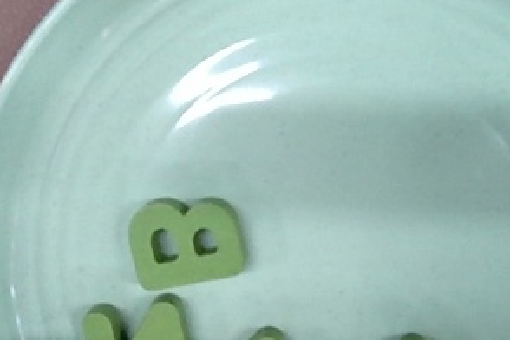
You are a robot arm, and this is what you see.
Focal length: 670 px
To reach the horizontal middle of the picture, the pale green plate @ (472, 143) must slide left.
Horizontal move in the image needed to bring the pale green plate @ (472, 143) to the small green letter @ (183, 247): left.
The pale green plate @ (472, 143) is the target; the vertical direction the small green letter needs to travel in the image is up.
